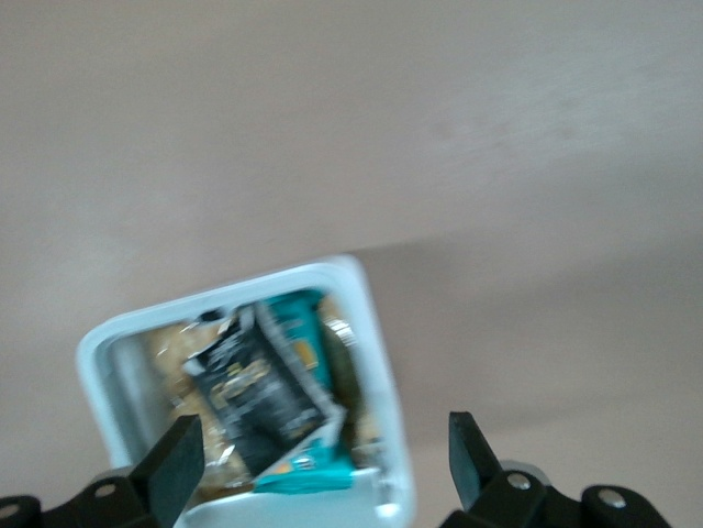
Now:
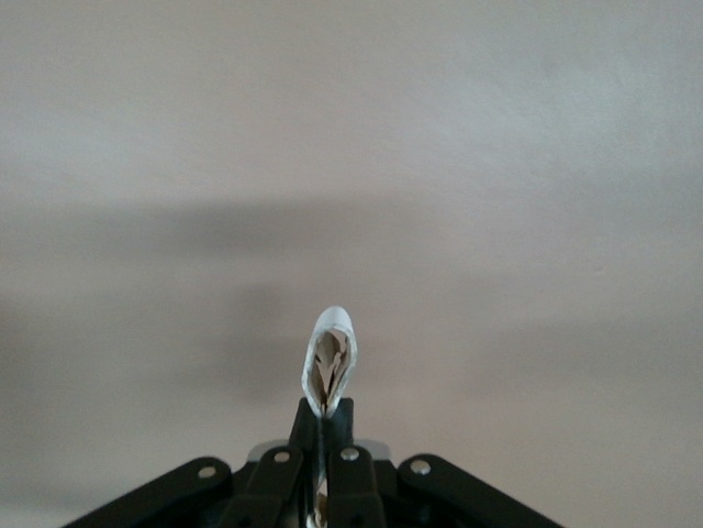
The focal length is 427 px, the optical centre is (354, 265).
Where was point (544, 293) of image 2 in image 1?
out of view
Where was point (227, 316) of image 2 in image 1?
[642, 205]
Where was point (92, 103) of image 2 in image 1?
[510, 58]
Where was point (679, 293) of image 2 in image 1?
out of view
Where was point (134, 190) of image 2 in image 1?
[551, 119]
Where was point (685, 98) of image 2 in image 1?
out of view
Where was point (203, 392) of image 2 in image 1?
[626, 280]
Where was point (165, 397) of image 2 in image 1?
[591, 294]
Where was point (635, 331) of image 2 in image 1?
out of view
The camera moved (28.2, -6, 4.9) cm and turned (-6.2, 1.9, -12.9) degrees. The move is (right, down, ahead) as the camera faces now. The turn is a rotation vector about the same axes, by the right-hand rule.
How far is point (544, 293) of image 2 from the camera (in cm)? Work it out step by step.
Same point in image 1: out of view, so can't triangulate
Depth by eye ≈ 24.1 cm
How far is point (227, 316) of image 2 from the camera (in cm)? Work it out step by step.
Same point in image 1: (642, 205)
Lens distortion: small
Without the rotation = (642, 205) rotated by (6.2, -1.9, 12.9) degrees = (637, 224)
Shift in x = 637 - 227 = 410 px
Pixels from centre = 637 - 354 = 283 px
Depth = (focal length * move right - pixels from centre * move ahead) / shift = (427 * 28.2 - 283 * 4.9) / 410 = (12041.4 - 1386.7) / 410 = 10654.7 / 410 = 26.0 cm
